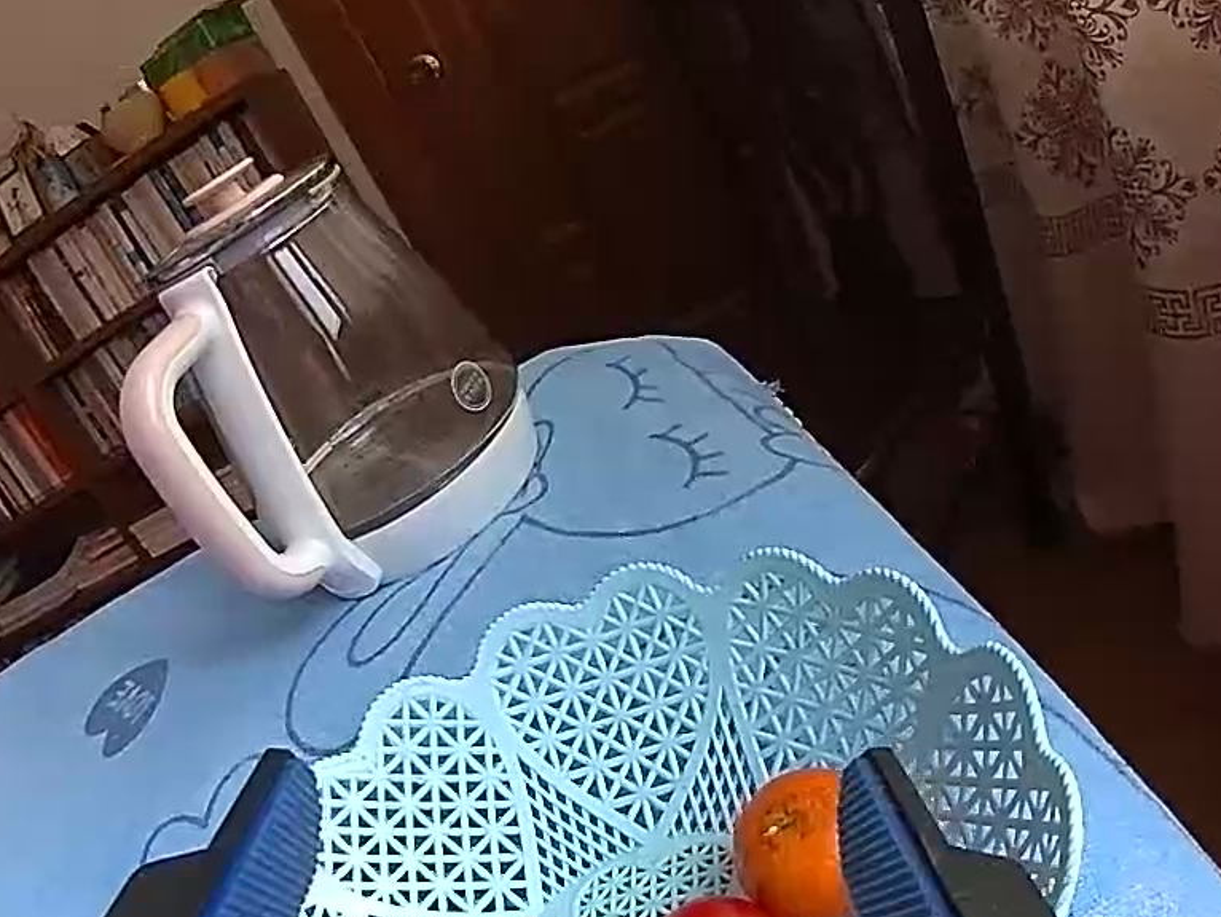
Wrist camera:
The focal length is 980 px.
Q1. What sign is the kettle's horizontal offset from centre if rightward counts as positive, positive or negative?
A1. negative

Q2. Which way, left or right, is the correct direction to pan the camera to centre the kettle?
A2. left

